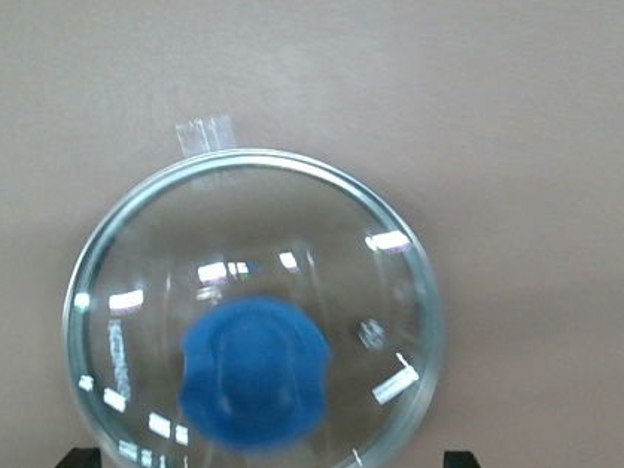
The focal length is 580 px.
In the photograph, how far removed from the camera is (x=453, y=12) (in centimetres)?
25.1

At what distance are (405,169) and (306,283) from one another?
0.226ft

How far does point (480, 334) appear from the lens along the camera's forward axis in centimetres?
27.6

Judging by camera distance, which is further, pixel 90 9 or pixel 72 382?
pixel 72 382

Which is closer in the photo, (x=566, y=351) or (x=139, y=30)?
(x=139, y=30)

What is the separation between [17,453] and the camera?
0.268 metres

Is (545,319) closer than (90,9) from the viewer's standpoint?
No

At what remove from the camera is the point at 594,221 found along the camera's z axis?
0.272 meters

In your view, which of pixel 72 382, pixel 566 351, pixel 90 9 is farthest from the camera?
pixel 566 351

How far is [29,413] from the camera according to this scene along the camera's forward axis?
0.870ft

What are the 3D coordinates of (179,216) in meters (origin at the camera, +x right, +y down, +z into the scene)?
(-0.059, -0.007, 0.256)

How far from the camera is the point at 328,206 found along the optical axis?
0.853 ft

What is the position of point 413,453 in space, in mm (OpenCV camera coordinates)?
(50, 109, 284)

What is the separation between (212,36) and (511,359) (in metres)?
0.204

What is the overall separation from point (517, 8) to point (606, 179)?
3.50 inches

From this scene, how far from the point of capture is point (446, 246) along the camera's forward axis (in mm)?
268

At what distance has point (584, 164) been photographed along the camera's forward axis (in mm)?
267

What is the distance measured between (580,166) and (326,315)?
136 mm

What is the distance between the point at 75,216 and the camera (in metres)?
0.253

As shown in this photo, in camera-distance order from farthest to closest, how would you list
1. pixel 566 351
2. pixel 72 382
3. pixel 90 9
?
1. pixel 566 351
2. pixel 72 382
3. pixel 90 9

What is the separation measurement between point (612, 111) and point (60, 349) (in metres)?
0.275

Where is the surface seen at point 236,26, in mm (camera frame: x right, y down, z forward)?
(-32, -88, 246)

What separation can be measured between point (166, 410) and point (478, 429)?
15.3 centimetres
